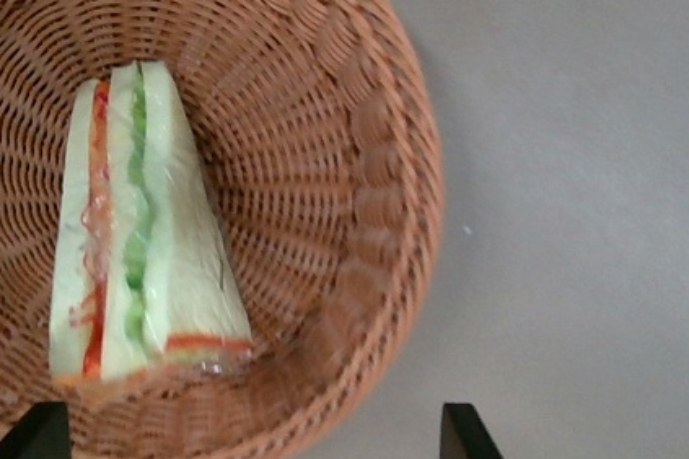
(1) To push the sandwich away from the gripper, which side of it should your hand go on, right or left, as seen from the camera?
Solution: right
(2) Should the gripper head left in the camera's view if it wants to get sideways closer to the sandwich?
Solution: yes
